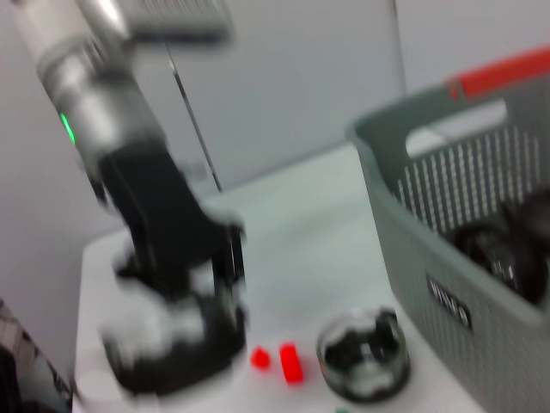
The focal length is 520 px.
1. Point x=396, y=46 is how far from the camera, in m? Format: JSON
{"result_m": 0.847}
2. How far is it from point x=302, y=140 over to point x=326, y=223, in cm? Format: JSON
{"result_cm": 23.8}
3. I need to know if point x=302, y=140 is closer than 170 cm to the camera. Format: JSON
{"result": true}
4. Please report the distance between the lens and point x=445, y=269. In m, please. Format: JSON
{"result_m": 0.363}
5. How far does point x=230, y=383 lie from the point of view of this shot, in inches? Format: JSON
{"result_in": 19.3}
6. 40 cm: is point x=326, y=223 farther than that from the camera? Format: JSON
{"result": true}
